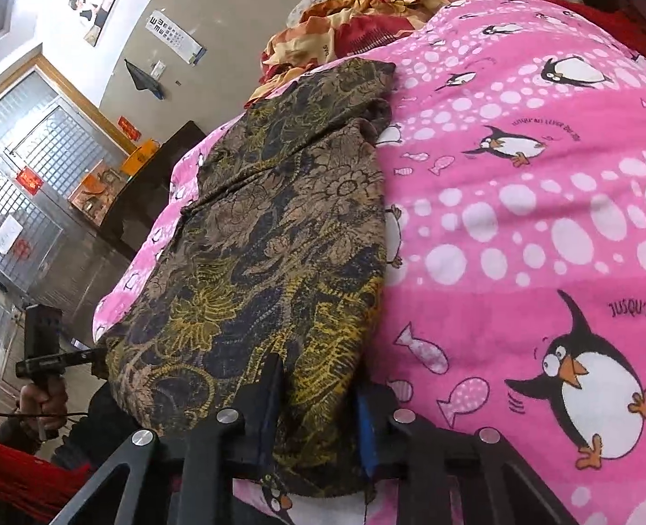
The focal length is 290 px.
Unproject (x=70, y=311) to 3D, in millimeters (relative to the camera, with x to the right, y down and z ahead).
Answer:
(-2018, 343, 1589)

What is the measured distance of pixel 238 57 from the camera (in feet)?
4.30

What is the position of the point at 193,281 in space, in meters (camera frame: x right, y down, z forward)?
(-0.129, 0.017, 0.263)

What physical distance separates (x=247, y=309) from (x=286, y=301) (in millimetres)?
37

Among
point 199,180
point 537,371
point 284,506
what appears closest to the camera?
point 537,371

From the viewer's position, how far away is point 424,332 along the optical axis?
105 millimetres

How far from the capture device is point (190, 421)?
135 millimetres

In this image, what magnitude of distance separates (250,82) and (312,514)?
1878mm

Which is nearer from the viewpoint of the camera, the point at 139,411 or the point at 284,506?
the point at 284,506

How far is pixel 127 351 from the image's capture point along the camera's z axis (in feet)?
0.74

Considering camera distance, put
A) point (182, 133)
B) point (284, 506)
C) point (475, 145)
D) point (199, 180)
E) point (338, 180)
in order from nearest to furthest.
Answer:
1. point (284, 506)
2. point (475, 145)
3. point (338, 180)
4. point (199, 180)
5. point (182, 133)

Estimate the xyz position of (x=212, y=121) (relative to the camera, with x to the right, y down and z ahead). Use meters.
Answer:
(-0.781, -1.039, 1.780)

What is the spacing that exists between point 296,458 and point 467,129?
21.8 cm

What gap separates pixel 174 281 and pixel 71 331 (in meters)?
2.29

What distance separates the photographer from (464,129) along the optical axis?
0.17 m

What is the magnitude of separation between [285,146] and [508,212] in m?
0.31

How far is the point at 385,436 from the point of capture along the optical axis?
67 mm

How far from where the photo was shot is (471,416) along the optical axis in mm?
76

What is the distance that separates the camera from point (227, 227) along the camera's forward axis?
1.012 feet

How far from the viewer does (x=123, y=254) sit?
1985mm

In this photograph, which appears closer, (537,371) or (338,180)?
(537,371)

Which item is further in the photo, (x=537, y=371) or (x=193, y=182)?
(x=193, y=182)

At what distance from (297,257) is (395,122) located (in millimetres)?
176
